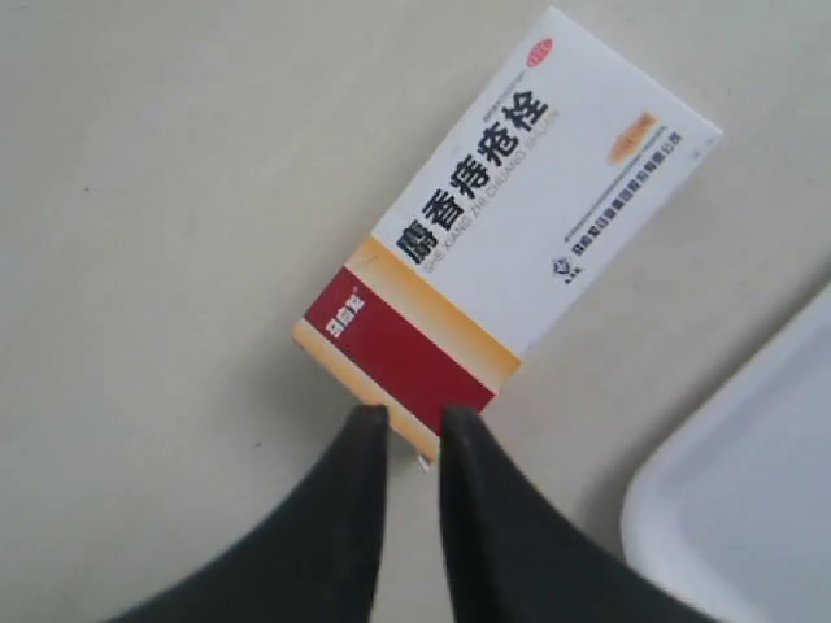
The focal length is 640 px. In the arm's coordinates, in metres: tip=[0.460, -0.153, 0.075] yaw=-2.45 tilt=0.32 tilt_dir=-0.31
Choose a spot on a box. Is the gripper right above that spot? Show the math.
Box: pixel (501, 234)
Going straight down, the gripper lands at: (460, 368)
Error right in the image ≈ 0.012 m
Error up in the image ≈ 0.039 m
Image right, in the arm's axes = (cos(yaw), sin(yaw)) = (cos(-2.45), sin(-2.45)) = (-0.770, -0.638)
Image up, in the arm's axes = (-sin(yaw), cos(yaw)) = (0.638, -0.770)
Move = error right × image right + error up × image up = 0.012 × (-0.770, -0.638) + 0.039 × (0.638, -0.770) = (0.016, -0.038) m
Goal = tip + move = (0.460, -0.153) + (0.016, -0.038) = (0.476, -0.191) m
Distance to move = √(0.016² + (-0.038)²) = 0.041 m
Lined up (within 0.02 m)? 0.041 ≥ 0.02, so no
